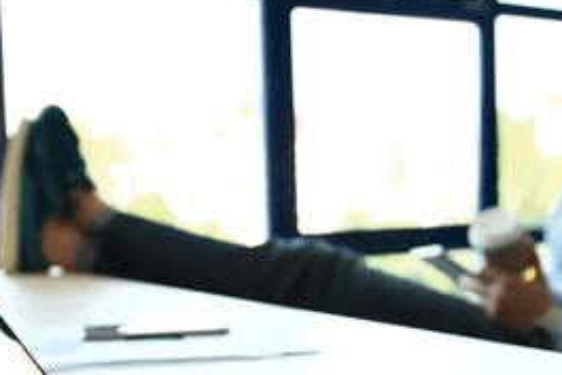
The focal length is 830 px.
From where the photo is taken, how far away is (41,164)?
152cm

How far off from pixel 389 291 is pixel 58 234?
1.93ft

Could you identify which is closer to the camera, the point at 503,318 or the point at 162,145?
the point at 503,318

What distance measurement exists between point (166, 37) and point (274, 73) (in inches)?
12.9

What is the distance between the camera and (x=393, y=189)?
270 cm

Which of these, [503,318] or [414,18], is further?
[414,18]

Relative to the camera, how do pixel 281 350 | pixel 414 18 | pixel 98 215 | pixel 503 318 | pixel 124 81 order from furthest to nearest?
pixel 414 18, pixel 124 81, pixel 98 215, pixel 503 318, pixel 281 350

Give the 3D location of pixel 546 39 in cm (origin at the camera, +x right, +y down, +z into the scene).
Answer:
(92, -51, 303)

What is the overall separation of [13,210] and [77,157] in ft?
0.59

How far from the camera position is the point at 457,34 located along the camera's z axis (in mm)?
2835

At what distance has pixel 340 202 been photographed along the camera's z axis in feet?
8.41

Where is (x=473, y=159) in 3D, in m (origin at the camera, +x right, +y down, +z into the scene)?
(0.65, -0.09, 2.87)

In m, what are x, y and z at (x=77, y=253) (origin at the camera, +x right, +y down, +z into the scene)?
(-0.35, 0.11, 1.43)

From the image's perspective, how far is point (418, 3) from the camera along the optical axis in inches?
107

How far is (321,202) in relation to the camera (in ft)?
8.26

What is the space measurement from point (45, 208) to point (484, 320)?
0.78 m

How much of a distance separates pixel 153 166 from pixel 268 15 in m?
0.55

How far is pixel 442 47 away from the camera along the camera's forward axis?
282 cm

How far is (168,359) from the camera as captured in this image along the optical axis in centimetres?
63

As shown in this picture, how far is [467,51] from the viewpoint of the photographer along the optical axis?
2859mm

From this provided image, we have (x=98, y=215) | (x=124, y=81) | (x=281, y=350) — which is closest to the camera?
(x=281, y=350)

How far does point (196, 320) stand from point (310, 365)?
0.26 metres

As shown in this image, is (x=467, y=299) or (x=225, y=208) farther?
(x=225, y=208)
